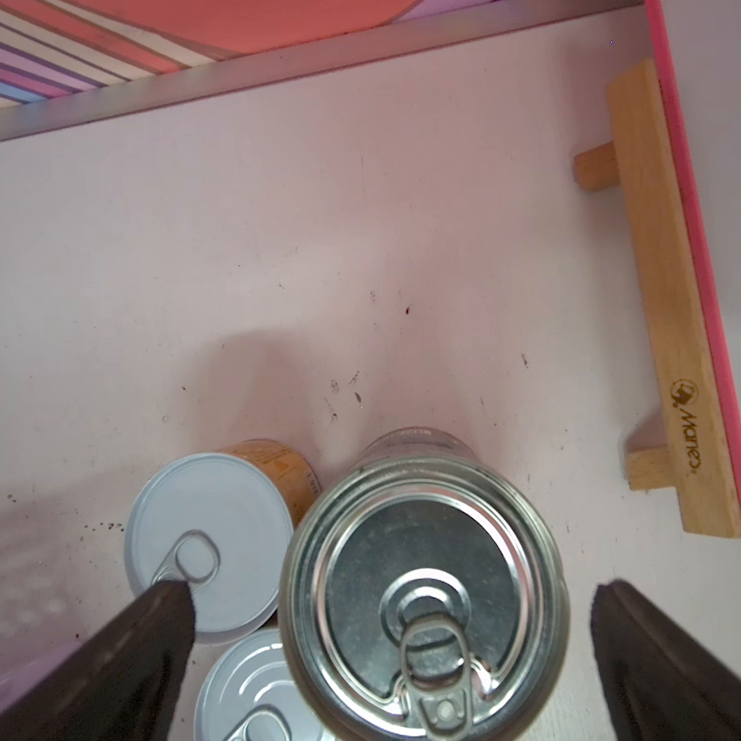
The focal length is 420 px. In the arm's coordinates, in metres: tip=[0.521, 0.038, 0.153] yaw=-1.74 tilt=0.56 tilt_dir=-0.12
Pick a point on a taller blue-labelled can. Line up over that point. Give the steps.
Taller blue-labelled can: pixel (423, 598)
Where the gripper would land: (405, 558)
Error right in the image ≈ 0.006 m
Error up in the image ≈ -0.012 m
Image right, in the arm's axes = (cos(yaw), sin(yaw)) = (cos(-1.74), sin(-1.74)) = (-0.168, -0.986)
Image up, in the arm's axes = (-sin(yaw), cos(yaw)) = (0.986, -0.168)
Move = error right × image right + error up × image up = 0.006 × (-0.168, -0.986) + (-0.012) × (0.986, -0.168) = (-0.013, -0.004) m
Target = tip + move = (0.521, 0.038) + (-0.013, -0.004) = (0.508, 0.034) m
Distance to move = √((-0.013)² + (-0.004)²) = 0.014 m
Lined up before the move (within 0.02 m)? 0.014 < 0.02, so yes
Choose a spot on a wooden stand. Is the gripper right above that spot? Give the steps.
Wooden stand: pixel (667, 320)
Where the gripper would land: (405, 558)
Error right in the image ≈ 0.111 m
Error up in the image ≈ 0.078 m
Image right, in the arm's axes = (cos(yaw), sin(yaw)) = (cos(-1.74), sin(-1.74)) = (-0.168, -0.986)
Image up, in the arm's axes = (-sin(yaw), cos(yaw)) = (0.986, -0.168)
Move = error right × image right + error up × image up = 0.111 × (-0.168, -0.986) + 0.078 × (0.986, -0.168) = (0.058, -0.123) m
Target = tip + move = (0.521, 0.038) + (0.058, -0.123) = (0.579, -0.085) m
Distance to move = √(0.058² + (-0.123)²) = 0.136 m
Lined up (within 0.02 m)? 0.136 ≥ 0.02, so no
